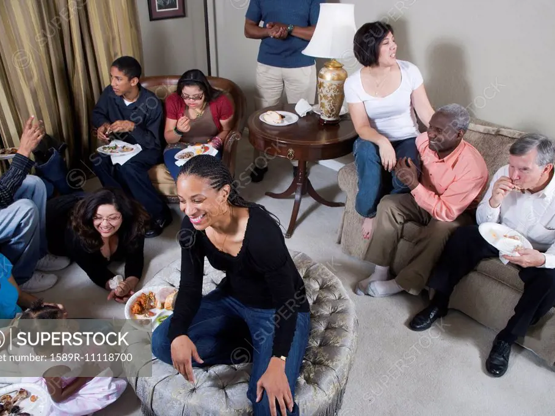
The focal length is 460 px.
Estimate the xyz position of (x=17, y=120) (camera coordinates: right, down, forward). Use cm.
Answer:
(-166, -56, 297)

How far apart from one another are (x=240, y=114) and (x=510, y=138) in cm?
163

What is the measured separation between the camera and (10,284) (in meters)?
2.07

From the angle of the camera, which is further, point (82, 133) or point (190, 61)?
point (190, 61)

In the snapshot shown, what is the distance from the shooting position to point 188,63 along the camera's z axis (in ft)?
13.5

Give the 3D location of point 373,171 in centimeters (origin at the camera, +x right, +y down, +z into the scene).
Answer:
(50, -19, 238)

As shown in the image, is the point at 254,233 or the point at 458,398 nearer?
the point at 254,233

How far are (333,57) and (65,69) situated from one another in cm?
186

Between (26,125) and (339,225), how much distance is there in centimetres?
185

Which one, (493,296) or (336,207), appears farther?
(336,207)

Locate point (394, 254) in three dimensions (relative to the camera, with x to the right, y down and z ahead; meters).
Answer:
(0.63, 0.25, 2.45)

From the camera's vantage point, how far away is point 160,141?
2.97 m

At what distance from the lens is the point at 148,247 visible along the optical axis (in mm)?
2827

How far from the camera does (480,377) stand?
2031mm

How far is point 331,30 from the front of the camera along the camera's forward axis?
2.60 metres

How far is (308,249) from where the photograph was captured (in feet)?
9.24

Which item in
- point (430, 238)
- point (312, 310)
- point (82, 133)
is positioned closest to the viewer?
point (312, 310)

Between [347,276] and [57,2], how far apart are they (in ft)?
8.22

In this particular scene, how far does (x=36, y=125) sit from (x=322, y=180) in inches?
79.2

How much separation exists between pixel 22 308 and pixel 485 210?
2.20 meters

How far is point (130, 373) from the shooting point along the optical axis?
167 centimetres

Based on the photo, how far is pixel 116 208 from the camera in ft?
7.46

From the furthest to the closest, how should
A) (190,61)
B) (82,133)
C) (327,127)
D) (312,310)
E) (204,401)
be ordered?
(190,61), (82,133), (327,127), (312,310), (204,401)
